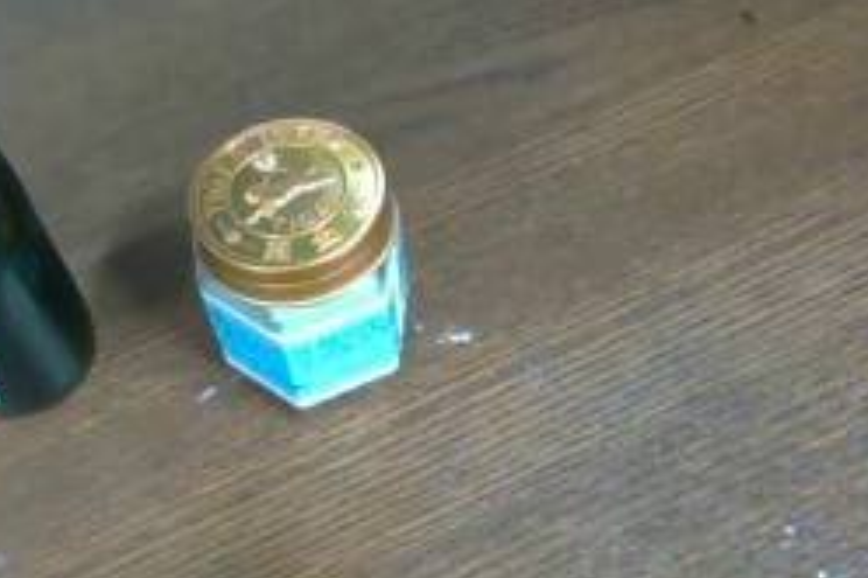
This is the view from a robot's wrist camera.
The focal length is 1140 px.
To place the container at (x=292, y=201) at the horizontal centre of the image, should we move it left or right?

right

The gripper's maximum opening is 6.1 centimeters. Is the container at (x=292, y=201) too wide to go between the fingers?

no

